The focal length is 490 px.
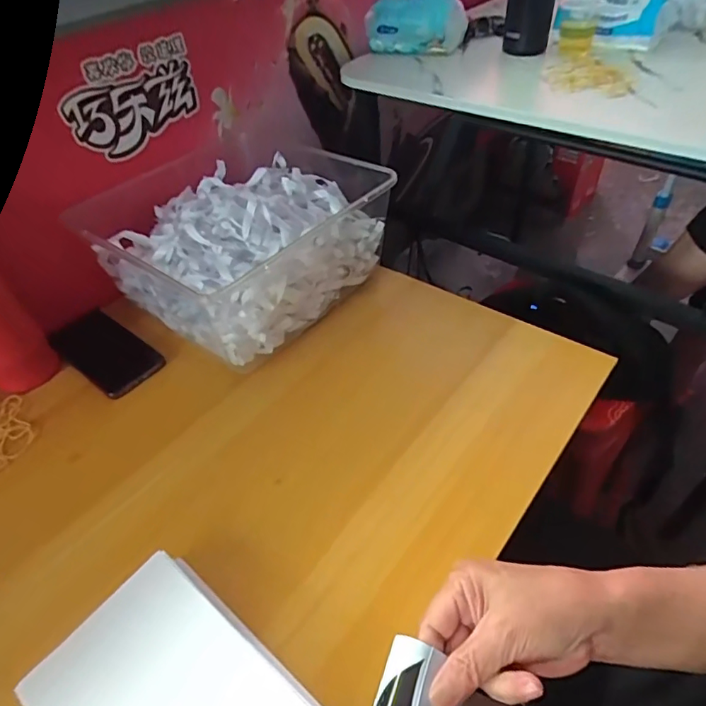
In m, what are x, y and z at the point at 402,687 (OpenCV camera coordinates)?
(0.028, 0.191, 0.282)

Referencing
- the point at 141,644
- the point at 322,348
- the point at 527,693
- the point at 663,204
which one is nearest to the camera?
the point at 527,693

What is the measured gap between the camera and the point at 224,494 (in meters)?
0.476

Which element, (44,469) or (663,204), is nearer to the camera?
(44,469)

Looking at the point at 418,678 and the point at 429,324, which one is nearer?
the point at 418,678

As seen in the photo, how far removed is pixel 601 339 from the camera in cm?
73.3

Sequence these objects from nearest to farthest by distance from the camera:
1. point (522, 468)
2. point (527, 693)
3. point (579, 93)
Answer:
point (527, 693) < point (522, 468) < point (579, 93)

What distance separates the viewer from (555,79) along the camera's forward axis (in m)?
0.699

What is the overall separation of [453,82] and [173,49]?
37.5 centimetres

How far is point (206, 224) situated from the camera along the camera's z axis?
1.895 feet

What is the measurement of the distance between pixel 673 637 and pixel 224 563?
1.095 ft

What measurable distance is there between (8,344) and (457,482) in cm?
49.8

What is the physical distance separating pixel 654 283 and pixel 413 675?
0.953 metres

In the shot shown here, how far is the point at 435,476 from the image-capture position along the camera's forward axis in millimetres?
468

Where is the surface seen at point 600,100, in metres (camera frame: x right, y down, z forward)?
(0.327, -0.332, 0.649)

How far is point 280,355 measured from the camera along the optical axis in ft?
1.904

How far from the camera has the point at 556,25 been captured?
73.8 cm

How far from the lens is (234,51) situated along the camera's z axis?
0.689 m

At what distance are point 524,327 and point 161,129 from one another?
52.8cm

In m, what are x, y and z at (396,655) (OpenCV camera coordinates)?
(0.026, 0.183, 0.298)

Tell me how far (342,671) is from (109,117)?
2.063ft

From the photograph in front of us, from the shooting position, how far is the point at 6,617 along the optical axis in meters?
0.410

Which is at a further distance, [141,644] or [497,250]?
[497,250]
